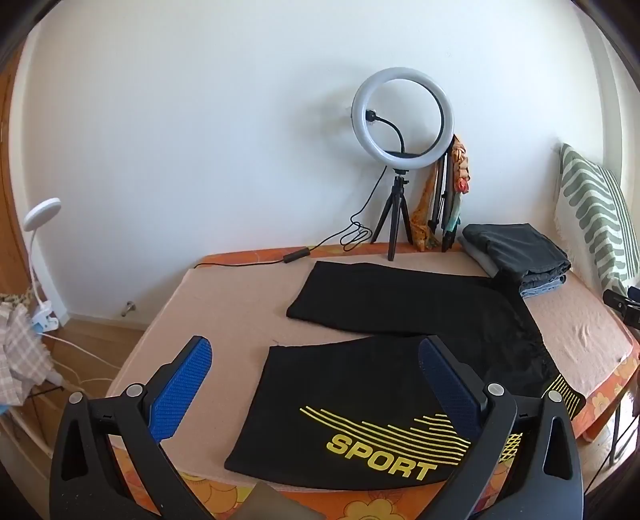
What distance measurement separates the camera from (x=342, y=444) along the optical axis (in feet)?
0.714

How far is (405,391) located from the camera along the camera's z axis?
268mm

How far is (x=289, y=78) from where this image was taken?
1.584 ft

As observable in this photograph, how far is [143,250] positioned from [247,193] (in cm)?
45.7

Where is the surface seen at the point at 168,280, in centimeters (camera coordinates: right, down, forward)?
(-52.7, 5.7, 77.6)

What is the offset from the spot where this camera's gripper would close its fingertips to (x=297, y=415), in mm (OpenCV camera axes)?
(-21, 145, 126)

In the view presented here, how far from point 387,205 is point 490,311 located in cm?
36.3

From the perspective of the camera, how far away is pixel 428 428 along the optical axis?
8.56 inches

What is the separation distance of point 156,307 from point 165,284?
149 mm

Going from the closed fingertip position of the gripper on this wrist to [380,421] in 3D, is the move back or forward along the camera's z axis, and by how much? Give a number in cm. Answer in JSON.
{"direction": "forward", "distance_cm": 10.8}

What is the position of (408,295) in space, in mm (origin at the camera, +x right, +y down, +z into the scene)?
(178, 58, 445)

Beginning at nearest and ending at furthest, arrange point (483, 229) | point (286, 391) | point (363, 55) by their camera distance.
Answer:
point (286, 391) → point (363, 55) → point (483, 229)

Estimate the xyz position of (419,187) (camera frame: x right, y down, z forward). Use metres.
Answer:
(0.286, -0.212, 0.611)

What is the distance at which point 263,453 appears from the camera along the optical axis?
8.21 inches

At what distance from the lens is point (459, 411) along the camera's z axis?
6.3 cm

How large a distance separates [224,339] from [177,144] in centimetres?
55.0

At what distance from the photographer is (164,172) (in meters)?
0.595

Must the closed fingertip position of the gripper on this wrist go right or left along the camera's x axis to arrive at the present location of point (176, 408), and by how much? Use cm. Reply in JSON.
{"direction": "left", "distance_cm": 5.1}

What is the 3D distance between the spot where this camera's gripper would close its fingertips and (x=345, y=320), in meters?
0.283

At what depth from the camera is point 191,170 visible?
1.955 ft

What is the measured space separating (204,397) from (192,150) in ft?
1.990

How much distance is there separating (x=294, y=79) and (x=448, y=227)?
1.750 ft

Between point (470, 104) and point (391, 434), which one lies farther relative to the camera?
point (470, 104)

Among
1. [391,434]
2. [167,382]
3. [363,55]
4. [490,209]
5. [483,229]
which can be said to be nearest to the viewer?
[167,382]

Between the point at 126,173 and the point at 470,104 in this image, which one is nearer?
the point at 470,104

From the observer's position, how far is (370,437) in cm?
22.2
